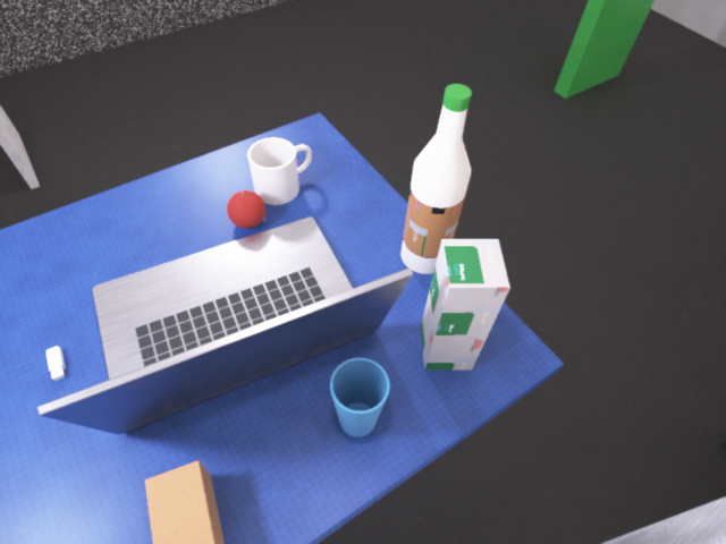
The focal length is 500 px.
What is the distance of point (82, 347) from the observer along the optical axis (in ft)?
2.277

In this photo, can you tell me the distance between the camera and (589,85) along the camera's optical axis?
2.556 m

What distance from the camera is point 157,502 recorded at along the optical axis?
0.523 meters

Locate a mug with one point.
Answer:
(279, 178)

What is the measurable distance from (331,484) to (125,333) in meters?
0.354

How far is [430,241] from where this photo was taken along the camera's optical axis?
725mm

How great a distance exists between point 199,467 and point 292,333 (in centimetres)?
18.3

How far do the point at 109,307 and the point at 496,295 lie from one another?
0.543 m

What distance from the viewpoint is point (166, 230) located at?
825 millimetres

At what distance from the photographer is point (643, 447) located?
1476mm

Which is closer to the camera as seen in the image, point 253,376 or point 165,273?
point 253,376

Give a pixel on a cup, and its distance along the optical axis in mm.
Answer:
[359,393], 636 mm

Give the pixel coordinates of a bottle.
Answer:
(438, 186)

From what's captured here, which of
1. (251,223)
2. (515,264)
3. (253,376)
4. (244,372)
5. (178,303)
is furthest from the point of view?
(515,264)

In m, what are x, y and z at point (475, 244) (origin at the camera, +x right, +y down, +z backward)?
(0.128, -0.031, -0.563)

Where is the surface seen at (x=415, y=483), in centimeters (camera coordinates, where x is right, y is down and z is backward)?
(14.8, 59.4, -139.6)

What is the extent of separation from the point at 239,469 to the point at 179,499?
9.0cm

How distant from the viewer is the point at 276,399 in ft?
2.156

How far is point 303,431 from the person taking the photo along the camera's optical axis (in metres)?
0.633

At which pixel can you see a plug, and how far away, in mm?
(56, 363), 666 mm

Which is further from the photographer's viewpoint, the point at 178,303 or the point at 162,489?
the point at 178,303
